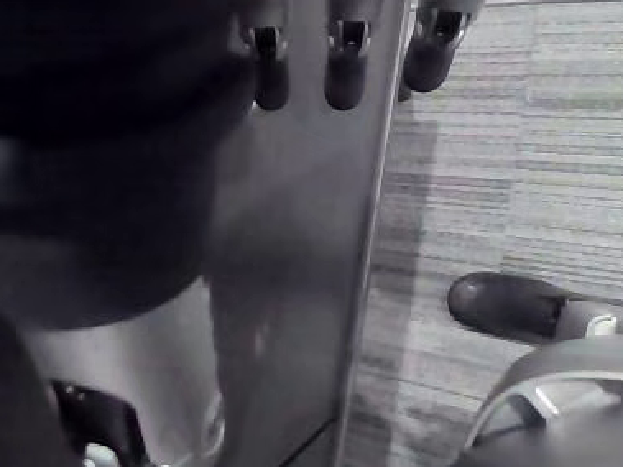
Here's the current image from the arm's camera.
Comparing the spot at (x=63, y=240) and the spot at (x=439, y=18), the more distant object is the spot at (x=439, y=18).
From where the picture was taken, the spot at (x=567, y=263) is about 58.8cm away.
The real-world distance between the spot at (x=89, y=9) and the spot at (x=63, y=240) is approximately 2.3cm.
